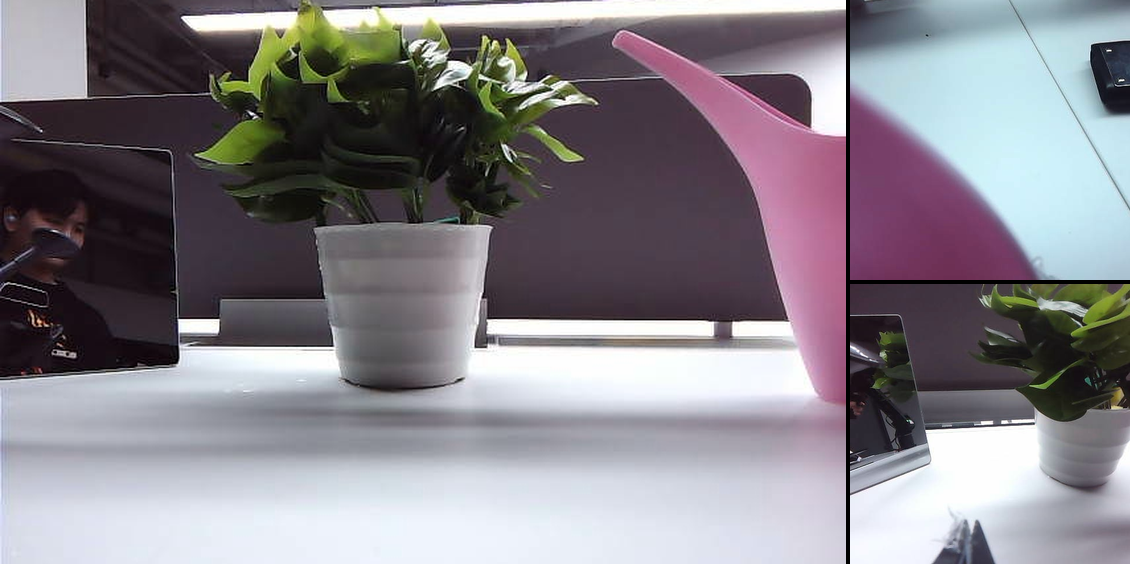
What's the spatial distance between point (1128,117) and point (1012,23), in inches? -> 8.2
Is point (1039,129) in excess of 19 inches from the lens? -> No.
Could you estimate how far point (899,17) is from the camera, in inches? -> 18.2
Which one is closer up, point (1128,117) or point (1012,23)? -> point (1128,117)
